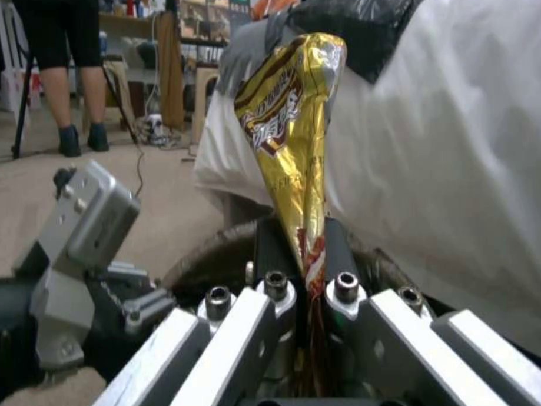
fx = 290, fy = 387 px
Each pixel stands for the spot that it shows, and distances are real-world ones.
Q: How much distance lies between the point at (x=102, y=290) and the point at (x=317, y=178), point to point? A rough figure will do. Reply in plain English.
A: The point at (x=102, y=290) and the point at (x=317, y=178) sit about 16 centimeters from each other.
Q: How much distance lies between the point at (x=52, y=76) and the point at (x=363, y=95), point to point? A rough figure will do. Reply in plain English.
A: The point at (x=52, y=76) and the point at (x=363, y=95) sit about 185 centimeters from each other.
Q: How much distance lies between the point at (x=82, y=287) and the point at (x=71, y=247), point to point? A rough figure will do. Reply in plain English.
A: The point at (x=82, y=287) and the point at (x=71, y=247) sit about 2 centimeters from each other.
